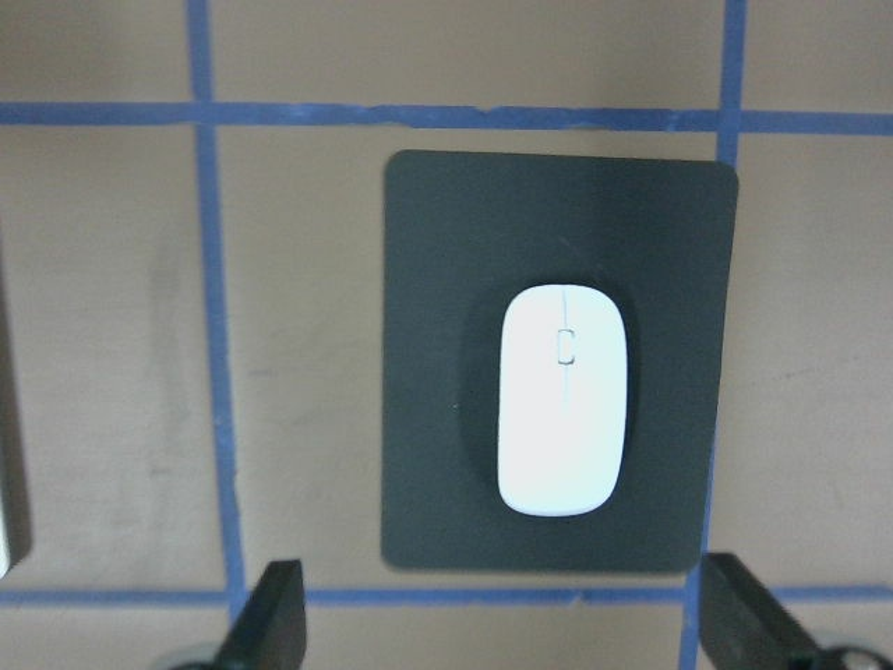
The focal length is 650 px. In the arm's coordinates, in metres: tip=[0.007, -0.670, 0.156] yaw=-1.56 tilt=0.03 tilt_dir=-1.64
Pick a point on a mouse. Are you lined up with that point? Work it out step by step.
Mouse: at (563, 352)
Going straight down, the gripper lands at: (466, 417)
Offset right in the picture ≈ 0.042 m
Offset up in the picture ≈ 0.035 m
Picture right, in the arm's axes = (cos(yaw), sin(yaw)) = (cos(-1.56), sin(-1.56)) = (0.011, -1.000)
Picture up, in the arm's axes = (-sin(yaw), cos(yaw)) = (1.000, 0.011)
Move = offset right × picture right + offset up × picture up = 0.042 × (0.011, -1.000) + 0.035 × (1.000, 0.011) = (0.035, -0.042) m
Target = tip + move = (0.007, -0.670) + (0.035, -0.042) = (0.042, -0.712) m
Distance to move = √(0.035² + (-0.042)²) = 0.055 m
Lined up (within 0.02 m)? 0.055 ≥ 0.02, so no
